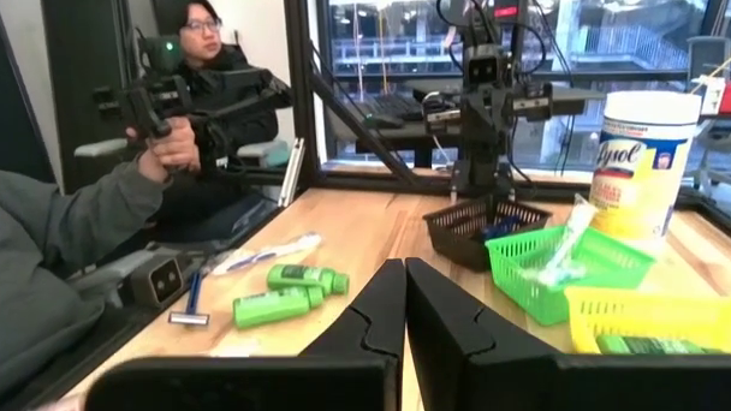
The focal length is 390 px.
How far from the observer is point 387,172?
893 millimetres

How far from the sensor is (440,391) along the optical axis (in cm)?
7.1

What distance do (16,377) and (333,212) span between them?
50.4 cm

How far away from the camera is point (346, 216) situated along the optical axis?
28.22 inches

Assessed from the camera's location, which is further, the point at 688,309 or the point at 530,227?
the point at 530,227

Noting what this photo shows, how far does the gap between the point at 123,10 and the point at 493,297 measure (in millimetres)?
2745

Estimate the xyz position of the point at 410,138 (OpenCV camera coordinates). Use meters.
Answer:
(0.131, -0.193, 1.122)

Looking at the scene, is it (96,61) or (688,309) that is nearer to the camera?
(688,309)

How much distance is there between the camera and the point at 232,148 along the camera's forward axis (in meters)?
0.970

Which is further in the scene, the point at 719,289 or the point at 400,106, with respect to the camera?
the point at 400,106

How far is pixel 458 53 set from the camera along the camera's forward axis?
69.7 centimetres

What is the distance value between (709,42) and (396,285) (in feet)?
12.282

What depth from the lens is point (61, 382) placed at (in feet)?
1.205

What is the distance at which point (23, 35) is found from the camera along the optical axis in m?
2.390

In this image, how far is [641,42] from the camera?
9.948 ft

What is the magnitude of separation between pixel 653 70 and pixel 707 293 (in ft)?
11.333

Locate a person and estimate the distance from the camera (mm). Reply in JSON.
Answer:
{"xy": [52, 228], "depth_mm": 673}

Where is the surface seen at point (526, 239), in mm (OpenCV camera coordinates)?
(207, 44, 496)
